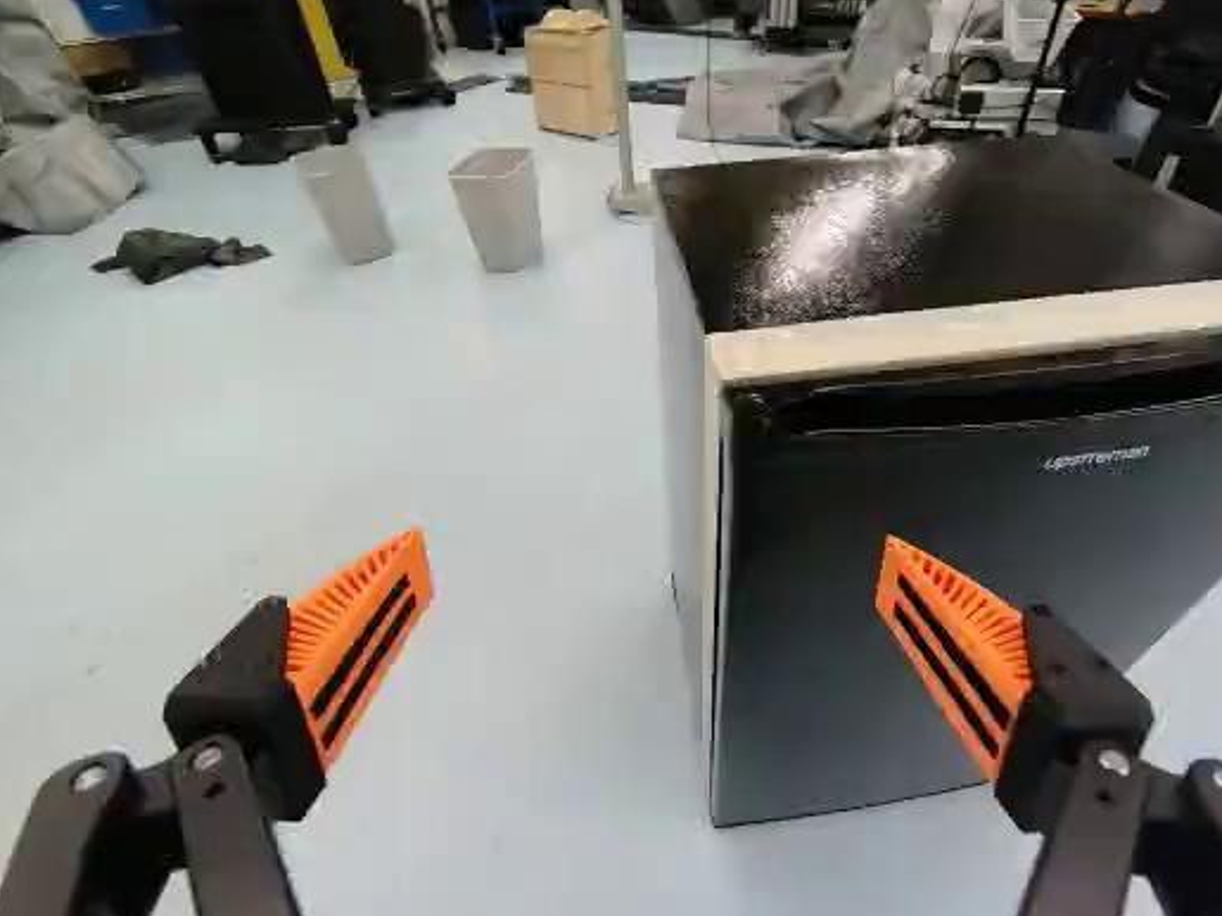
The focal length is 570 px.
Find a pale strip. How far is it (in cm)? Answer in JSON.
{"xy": [1019, 333], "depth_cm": 35.3}
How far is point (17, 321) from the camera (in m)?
2.12
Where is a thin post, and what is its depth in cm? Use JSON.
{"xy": [622, 91], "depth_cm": 225.1}
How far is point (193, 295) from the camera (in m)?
2.19
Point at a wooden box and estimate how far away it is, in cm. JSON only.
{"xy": [575, 72], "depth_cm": 314.9}
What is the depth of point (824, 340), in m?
0.36
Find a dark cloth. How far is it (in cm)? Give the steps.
Position in the image: (176, 255)
Edge pixels: (107, 256), (266, 256)
Size in the image = 266 − 107 = 159 px
True size ≈ 64.7 cm
Distance from the camera = focal length × true size ÷ size in the image = 570 × 64.7 ÷ 159 = 231.9 cm
